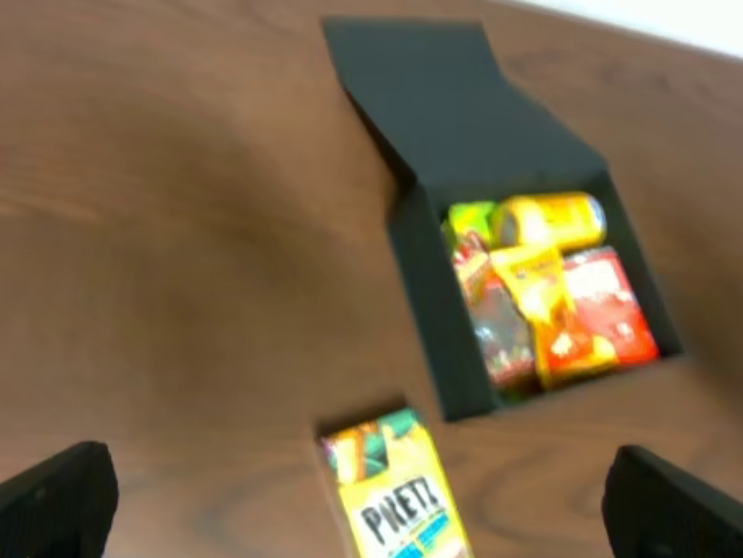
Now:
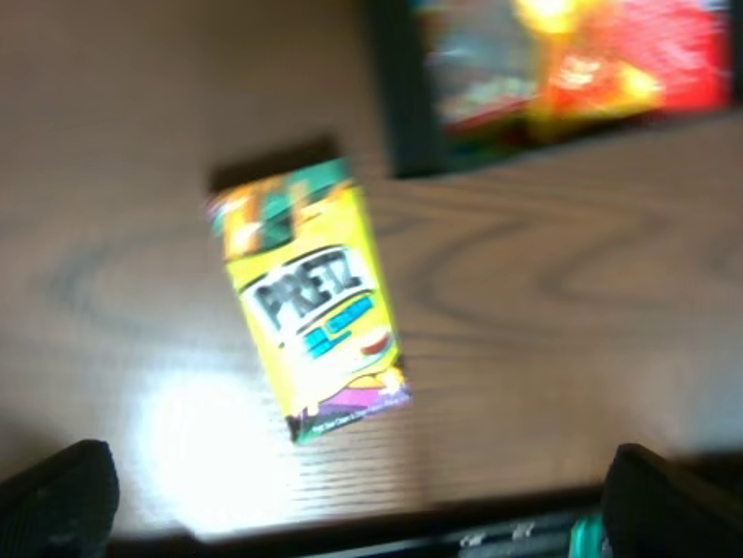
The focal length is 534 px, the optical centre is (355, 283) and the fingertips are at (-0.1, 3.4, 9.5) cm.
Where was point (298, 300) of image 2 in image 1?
[395, 518]
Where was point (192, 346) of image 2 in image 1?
out of view
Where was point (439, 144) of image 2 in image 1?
[491, 388]
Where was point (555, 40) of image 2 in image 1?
[544, 323]
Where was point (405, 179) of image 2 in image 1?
[458, 420]
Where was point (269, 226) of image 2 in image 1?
[370, 458]
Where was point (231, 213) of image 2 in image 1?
[343, 448]
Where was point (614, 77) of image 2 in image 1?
[585, 345]
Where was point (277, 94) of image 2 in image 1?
[360, 365]
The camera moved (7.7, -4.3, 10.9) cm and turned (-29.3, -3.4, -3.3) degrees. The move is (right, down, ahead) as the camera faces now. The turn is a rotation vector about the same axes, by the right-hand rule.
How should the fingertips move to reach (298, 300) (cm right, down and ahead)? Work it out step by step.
Same point in image 1: (395, 518)
Lens distortion: small
With the camera's turn undone = (395, 518) rotated by (29.3, 3.4, 3.3) degrees = (418, 234)
Parallax in x = 418 − 298 = 120 px
Pixels from centre = 418 − 355 = 63 px
Depth = (focal length × move right − pixels from centre × move ahead) ÷ parallax = (534 × 7.7 − 63 × 10.9) ÷ 120 = (4111.8 − 686.7) ÷ 120 = 3425.1 ÷ 120 = 28.5 cm
Right of the camera = (x − centre x) × depth ÷ focal length = (298 − 355) × 28.5 ÷ 534 = -3.0 cm
Down from the camera = (y − centre y) × depth ÷ focal length = (300 − 283) × 28.5 ÷ 534 = 0.9 cm
From the fingertips = (right, down, depth) − fingertips = (-3.0, 0.9, 28.5) − (-0.1, 3.4, 9.5) = (-2.9, -2.5, 19.0) cm
Between the fingers? no
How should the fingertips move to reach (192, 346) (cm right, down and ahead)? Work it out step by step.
Same point in image 1: out of view, so can't triangulate
Depth by eye ≈ 30.8 cm
Right of the camera = (x − centre x) × depth ÷ focal length = (192 − 355) × 30.8 ÷ 534 = -9.4 cm
Down from the camera = (y − centre y) × depth ÷ focal length = (346 − 283) × 30.8 ÷ 534 = 3.6 cm
From the fingertips = (right, down, depth) − fingertips = (-9.4, 3.6, 30.8) − (-0.1, 3.4, 9.5) = (-9.3, 0.2, 21.3) cm
Between the fingers? no
